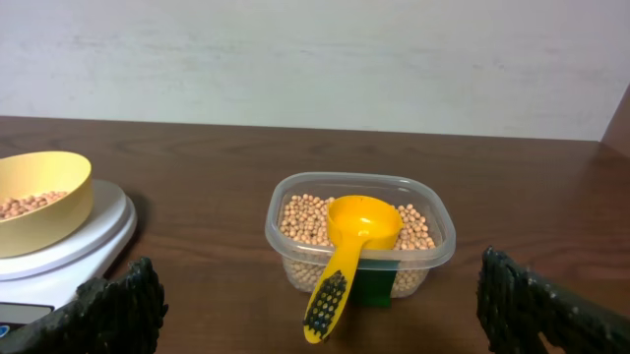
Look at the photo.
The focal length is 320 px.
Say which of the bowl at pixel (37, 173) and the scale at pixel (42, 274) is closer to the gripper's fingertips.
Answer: the scale
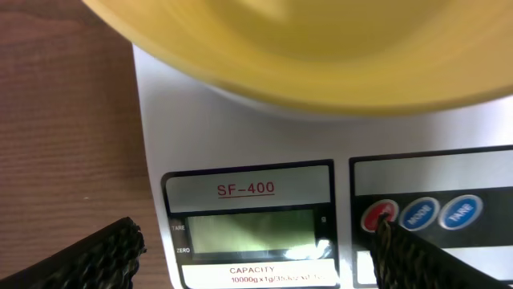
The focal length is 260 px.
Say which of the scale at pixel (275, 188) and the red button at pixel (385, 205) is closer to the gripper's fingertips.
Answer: the scale
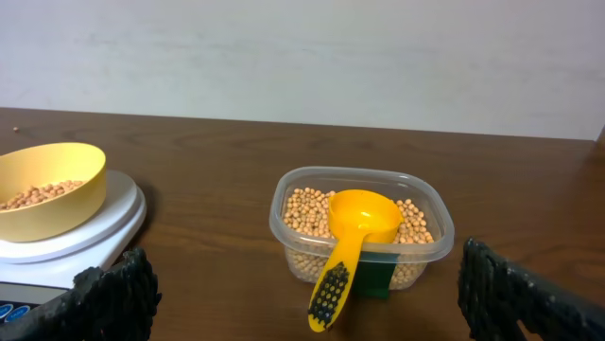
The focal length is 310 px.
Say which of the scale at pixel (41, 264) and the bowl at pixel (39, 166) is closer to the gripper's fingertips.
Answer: the scale
